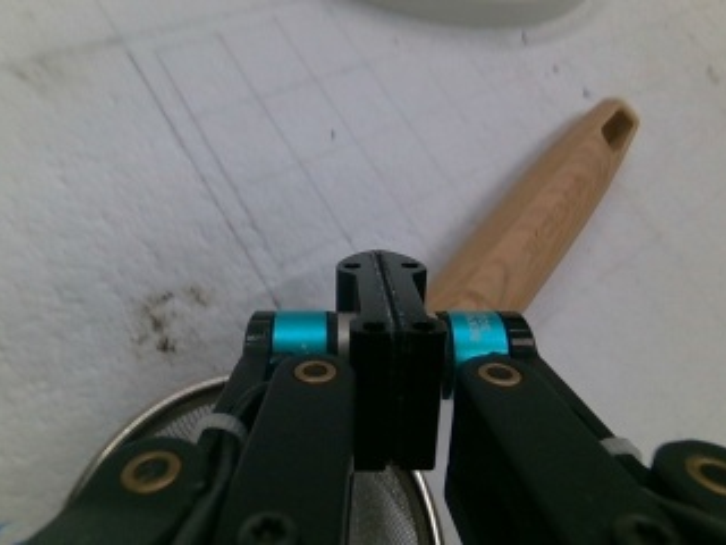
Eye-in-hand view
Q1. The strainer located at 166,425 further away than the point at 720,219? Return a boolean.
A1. false

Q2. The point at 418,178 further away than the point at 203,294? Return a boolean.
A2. true

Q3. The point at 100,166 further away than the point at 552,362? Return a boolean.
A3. false

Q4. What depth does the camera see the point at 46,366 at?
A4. 0.096 m

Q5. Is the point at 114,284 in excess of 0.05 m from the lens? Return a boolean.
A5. true

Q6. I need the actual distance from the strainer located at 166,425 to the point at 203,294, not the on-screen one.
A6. 0.031 m

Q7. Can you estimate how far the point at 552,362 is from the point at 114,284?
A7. 0.113 m

